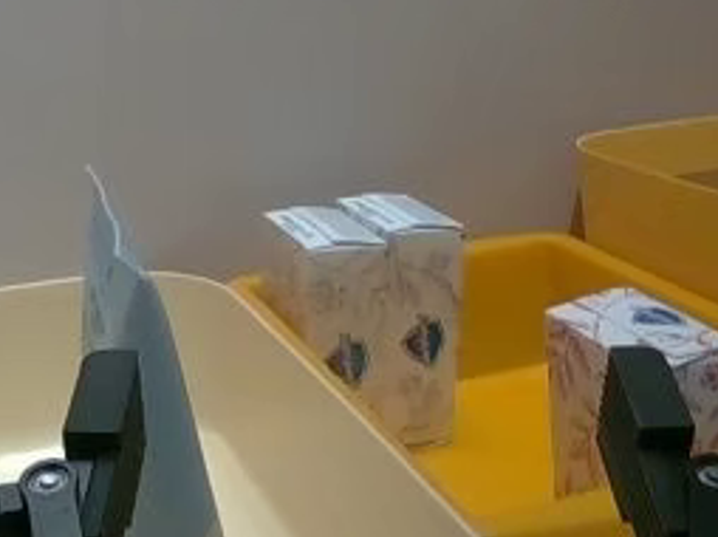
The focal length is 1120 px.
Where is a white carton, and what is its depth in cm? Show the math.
Location: (411, 388)
Opposite edges: (399, 196), (430, 442)
Size in the image = √((430 − 399)² + (442 − 196)²) = 248 px
Real size ≈ 10.8 cm
Depth = focal length × real size ÷ size in the image = 1120 × 10.8 ÷ 248 = 48.8 cm
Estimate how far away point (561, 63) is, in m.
0.56
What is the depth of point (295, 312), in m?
0.46
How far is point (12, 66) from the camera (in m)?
0.46
